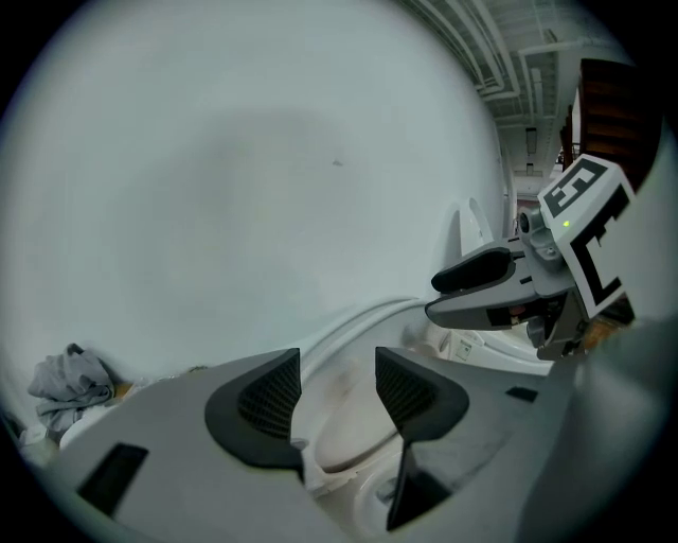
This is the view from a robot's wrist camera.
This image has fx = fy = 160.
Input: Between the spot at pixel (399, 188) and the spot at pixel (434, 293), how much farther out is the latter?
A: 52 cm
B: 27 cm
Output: B: 27 cm
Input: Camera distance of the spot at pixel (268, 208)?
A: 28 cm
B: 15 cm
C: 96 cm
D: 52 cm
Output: A: 28 cm
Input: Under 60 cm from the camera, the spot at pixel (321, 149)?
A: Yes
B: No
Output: A: Yes
